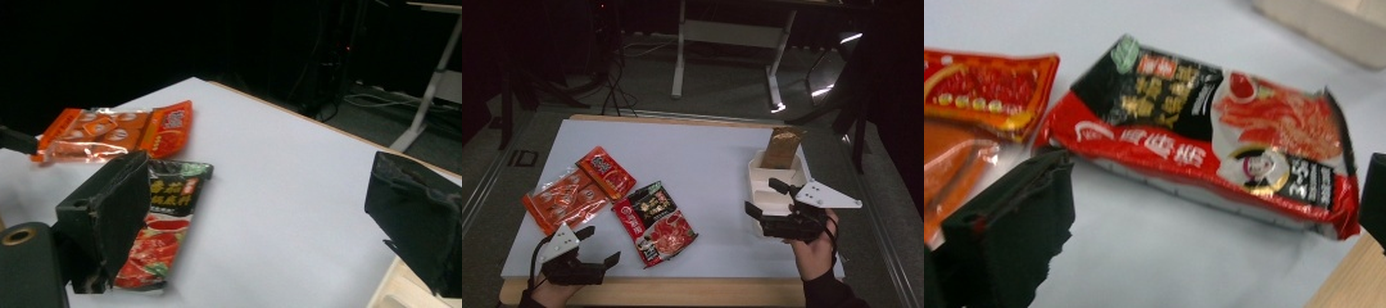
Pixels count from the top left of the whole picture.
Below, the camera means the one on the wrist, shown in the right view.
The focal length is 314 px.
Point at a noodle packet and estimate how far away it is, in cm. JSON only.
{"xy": [1206, 132], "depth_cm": 21.6}
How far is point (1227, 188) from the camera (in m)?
0.17
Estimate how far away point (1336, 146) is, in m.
0.21
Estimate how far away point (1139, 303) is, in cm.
15.4
